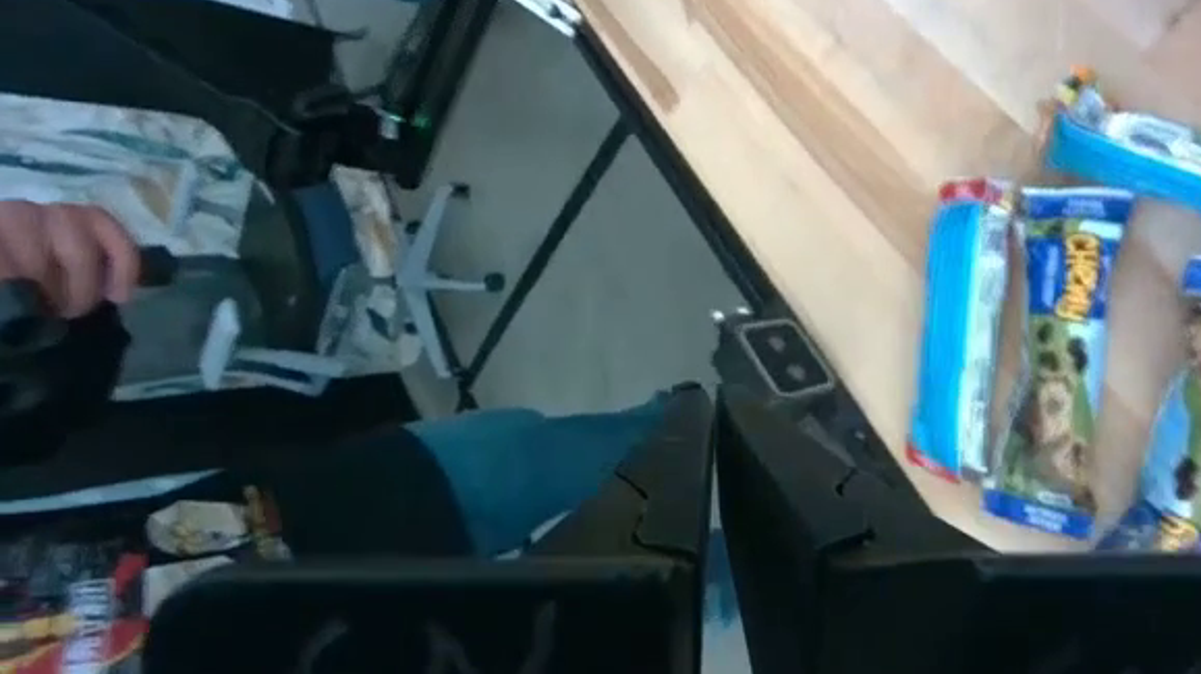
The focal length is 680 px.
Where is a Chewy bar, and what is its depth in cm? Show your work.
Pixel: (969, 227)
Edge pixels: (946, 477), (976, 180)
Span in pixels = sqrt((976 - 946)**2 + (477 - 180)**2) = 299 px
Actual span ~ 12.9 cm
Depth = focal length * actual span / span in pixels = 680 * 12.9 / 299 = 29.3 cm
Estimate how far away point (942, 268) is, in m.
0.29
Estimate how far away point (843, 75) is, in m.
0.34
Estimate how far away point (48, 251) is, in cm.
40.2
